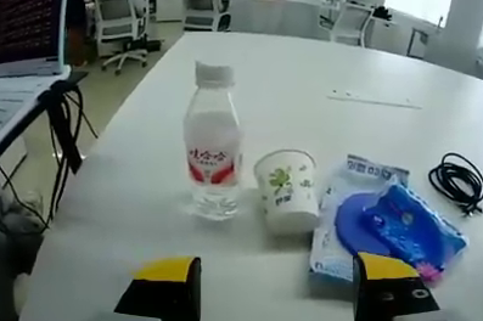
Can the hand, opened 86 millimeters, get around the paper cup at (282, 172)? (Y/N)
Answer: Y.
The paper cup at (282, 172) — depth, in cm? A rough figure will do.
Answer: 27 centimeters.
